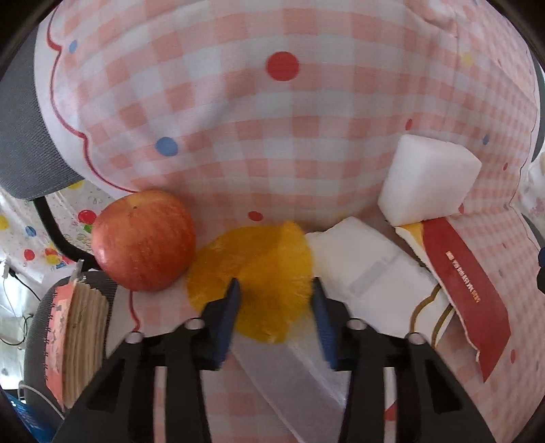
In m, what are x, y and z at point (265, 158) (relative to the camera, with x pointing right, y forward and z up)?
(-0.005, 0.120, 0.044)

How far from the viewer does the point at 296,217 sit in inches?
6.37

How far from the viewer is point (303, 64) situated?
0.073 metres

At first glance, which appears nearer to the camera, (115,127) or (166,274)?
(115,127)

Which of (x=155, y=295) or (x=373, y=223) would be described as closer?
(x=155, y=295)

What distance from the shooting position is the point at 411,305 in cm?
11.1

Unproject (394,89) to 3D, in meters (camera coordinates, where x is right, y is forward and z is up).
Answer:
(0.068, 0.084, 0.081)

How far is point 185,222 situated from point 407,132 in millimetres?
167

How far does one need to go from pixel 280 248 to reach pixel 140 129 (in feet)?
0.397

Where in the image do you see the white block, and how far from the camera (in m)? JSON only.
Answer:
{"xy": [426, 181], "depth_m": 0.120}

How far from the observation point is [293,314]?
0.114 m

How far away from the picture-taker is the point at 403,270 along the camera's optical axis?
12.8cm

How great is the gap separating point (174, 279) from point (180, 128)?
10.1 cm

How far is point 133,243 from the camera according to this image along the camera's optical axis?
10.8 cm

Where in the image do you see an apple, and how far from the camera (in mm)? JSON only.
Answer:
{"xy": [145, 240], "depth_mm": 112}

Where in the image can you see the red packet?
[467, 283]

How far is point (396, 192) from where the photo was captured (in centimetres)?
13.6

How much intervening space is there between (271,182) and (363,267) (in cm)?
8.4

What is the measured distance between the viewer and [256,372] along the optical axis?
0.100 m

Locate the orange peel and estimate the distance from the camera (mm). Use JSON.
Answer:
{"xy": [252, 273], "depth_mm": 137}

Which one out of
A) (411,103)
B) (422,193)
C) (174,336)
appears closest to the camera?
(174,336)
